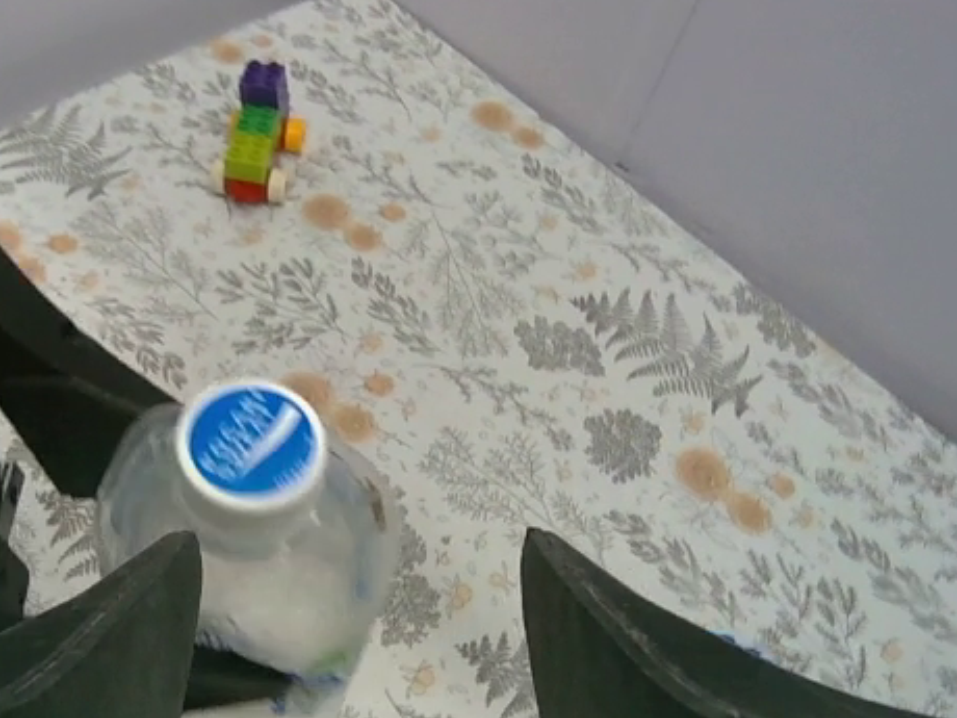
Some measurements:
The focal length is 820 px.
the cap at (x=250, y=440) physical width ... 1.1 inches
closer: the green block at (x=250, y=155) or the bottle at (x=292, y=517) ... The bottle
